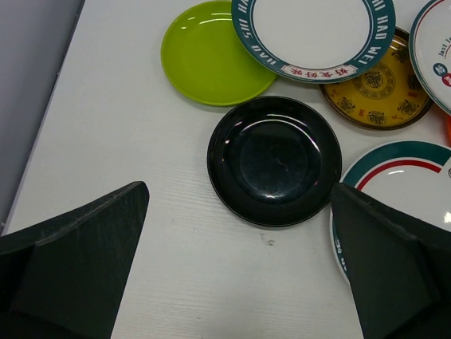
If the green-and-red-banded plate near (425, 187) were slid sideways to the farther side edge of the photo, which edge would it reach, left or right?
Left
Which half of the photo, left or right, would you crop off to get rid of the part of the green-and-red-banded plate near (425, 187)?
Right
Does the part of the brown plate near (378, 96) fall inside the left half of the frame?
No
